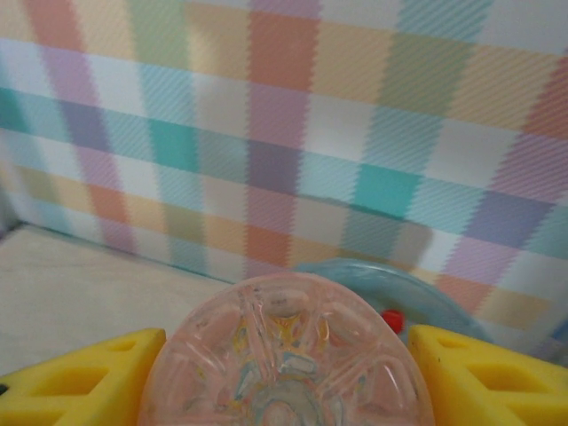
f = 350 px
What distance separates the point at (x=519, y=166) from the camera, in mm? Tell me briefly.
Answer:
About 446 mm from the camera.
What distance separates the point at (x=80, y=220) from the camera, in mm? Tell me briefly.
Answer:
About 789 mm from the camera.
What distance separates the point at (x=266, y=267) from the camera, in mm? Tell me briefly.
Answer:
About 705 mm from the camera.
